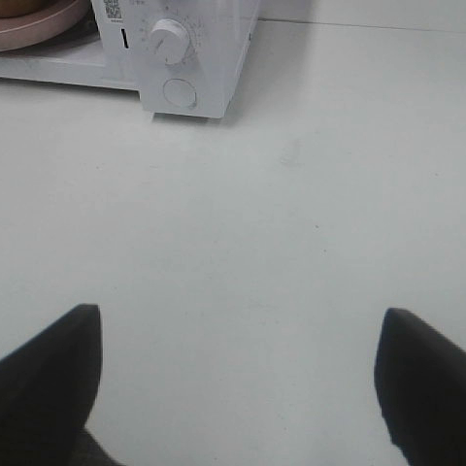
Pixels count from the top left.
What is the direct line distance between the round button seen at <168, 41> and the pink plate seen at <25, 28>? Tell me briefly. About 19.8 cm.
